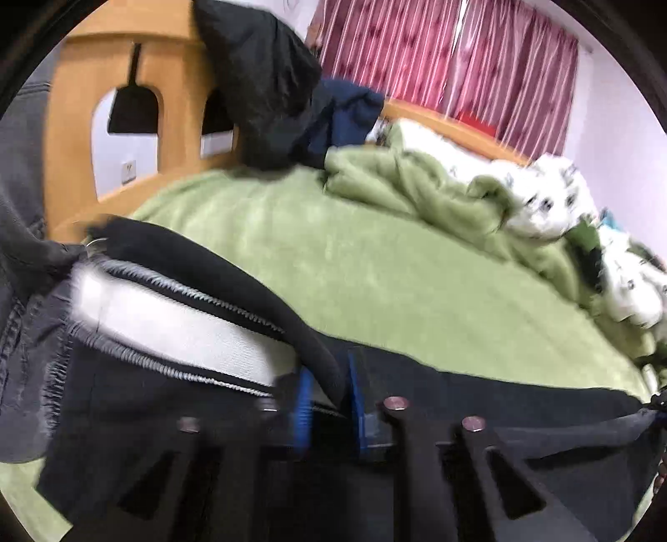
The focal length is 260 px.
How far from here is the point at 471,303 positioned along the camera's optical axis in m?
0.331

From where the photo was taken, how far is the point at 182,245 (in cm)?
12.4

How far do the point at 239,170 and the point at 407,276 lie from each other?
457 mm

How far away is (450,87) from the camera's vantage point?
4.504 feet

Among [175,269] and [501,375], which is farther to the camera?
[501,375]

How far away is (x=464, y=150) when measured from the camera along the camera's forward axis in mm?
632

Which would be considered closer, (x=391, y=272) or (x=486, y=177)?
(x=391, y=272)

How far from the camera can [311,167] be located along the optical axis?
64.0cm

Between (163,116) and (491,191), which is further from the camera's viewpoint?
(491,191)

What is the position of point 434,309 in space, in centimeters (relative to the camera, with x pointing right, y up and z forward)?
(13.1, -2.6, 30.4)

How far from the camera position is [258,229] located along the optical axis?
0.359m

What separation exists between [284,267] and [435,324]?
7.60 inches

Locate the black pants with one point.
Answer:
(480, 400)

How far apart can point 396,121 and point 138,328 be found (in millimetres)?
764

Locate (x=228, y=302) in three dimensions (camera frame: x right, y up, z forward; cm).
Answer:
(-5.2, -0.7, 12.5)

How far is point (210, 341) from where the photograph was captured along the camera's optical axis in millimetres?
119

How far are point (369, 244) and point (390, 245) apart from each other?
40 millimetres

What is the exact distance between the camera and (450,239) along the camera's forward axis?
480 mm
